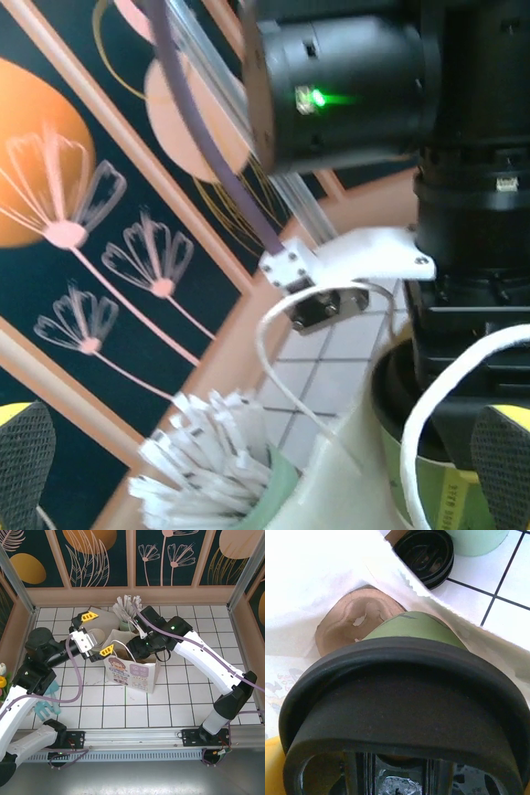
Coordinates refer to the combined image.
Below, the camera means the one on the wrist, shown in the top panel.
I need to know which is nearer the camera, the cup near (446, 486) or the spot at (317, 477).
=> The cup near (446, 486)
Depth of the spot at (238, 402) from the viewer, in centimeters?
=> About 41.0 cm
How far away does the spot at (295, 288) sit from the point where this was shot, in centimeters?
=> About 20.5 cm
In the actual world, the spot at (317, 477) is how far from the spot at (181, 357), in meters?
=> About 0.474 m
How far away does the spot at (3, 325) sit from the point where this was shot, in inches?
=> About 20.9 in
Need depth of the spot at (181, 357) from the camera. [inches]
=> About 27.9 in
